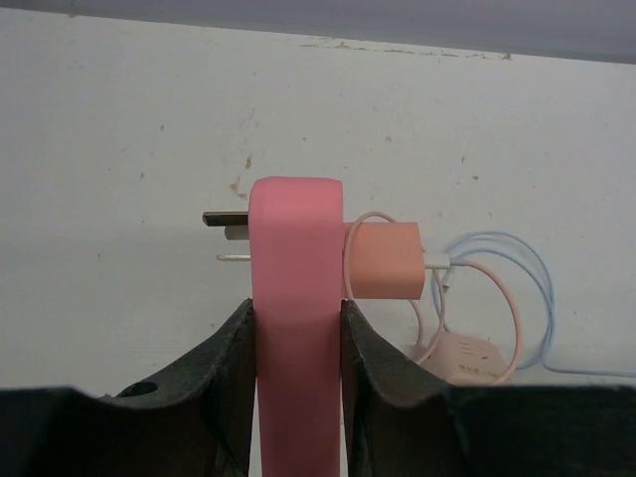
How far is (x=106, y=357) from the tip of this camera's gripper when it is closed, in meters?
0.252

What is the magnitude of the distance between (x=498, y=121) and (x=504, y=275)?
0.205 metres

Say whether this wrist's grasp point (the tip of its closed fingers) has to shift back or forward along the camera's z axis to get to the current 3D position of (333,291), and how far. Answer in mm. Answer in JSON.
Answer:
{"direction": "back", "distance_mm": 24}

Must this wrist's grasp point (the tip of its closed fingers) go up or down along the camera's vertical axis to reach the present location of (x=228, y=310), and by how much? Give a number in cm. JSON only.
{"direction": "down", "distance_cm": 3.7}

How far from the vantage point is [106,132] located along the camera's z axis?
1.317ft

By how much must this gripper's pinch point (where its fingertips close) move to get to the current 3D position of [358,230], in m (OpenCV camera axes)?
(0.025, -0.030, 0.048)

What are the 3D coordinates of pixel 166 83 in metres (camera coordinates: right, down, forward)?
(-0.179, -0.179, 0.437)

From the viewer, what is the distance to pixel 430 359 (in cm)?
30.9

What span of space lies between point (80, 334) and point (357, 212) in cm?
27.4

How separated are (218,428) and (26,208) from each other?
0.388 metres

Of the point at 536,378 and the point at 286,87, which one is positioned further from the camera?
the point at 286,87

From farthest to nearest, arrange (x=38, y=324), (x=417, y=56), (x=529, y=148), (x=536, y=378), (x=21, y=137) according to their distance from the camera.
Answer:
(x=417, y=56)
(x=529, y=148)
(x=21, y=137)
(x=536, y=378)
(x=38, y=324)

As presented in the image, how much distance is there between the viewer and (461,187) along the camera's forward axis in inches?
16.97

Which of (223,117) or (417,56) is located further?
(417,56)

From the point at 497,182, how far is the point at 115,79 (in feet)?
1.464

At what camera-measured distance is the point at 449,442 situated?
3.7 centimetres

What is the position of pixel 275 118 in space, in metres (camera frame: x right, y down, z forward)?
(-0.055, -0.139, 0.436)

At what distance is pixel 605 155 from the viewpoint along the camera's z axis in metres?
0.479

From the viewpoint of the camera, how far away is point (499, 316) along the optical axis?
0.376m

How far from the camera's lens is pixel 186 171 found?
395 mm

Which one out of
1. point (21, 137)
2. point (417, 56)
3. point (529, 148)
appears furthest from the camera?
point (417, 56)

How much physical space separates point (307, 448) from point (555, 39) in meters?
0.653

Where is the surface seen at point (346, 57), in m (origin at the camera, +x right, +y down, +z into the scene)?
(0.028, -0.234, 0.488)

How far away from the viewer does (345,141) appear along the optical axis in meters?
0.435

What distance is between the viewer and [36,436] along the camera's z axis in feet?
0.108

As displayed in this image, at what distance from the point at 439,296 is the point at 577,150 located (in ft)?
0.919

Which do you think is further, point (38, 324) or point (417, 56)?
point (417, 56)
